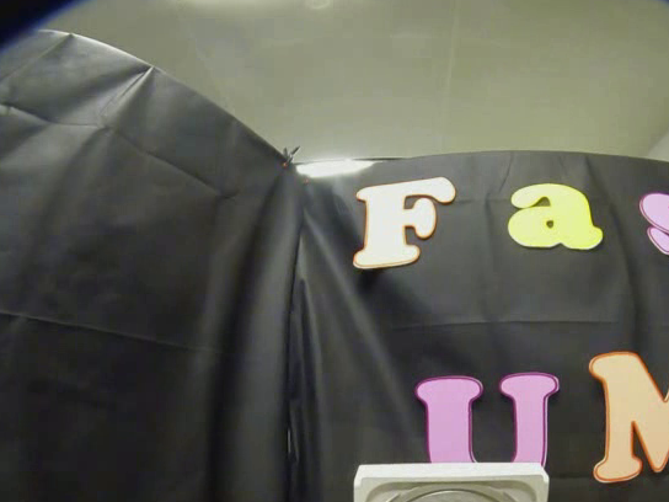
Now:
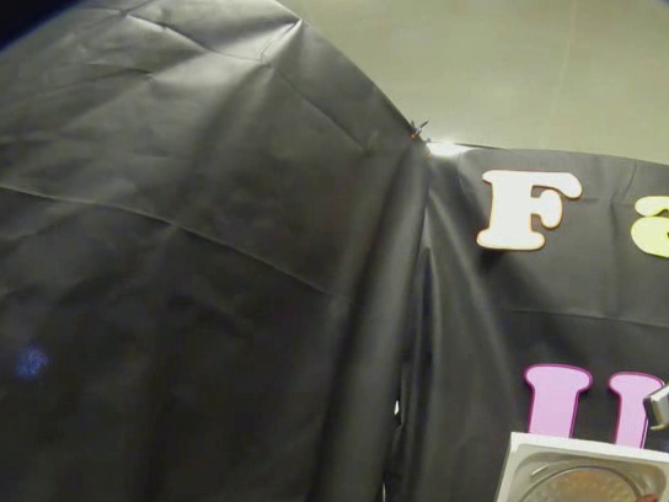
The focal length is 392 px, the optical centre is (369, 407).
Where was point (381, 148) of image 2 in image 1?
[244, 186]
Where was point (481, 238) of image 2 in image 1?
[357, 259]
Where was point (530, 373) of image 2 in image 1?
[421, 389]
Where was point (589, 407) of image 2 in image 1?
[484, 415]
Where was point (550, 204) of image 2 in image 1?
[423, 213]
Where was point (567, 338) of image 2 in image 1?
[451, 349]
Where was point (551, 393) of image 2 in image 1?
[444, 406]
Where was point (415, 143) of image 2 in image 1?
[286, 171]
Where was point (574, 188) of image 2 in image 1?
[448, 192]
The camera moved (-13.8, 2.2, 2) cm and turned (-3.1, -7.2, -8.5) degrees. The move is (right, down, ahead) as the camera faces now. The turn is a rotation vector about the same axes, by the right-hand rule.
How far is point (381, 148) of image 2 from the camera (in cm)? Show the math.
Match in image 1: (244, 186)
Lens distortion: too large to triangulate
Depth ≈ 73.0 cm
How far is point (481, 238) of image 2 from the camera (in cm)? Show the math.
Match in image 1: (357, 259)
Lens distortion: too large to triangulate
Depth ≈ 93.5 cm
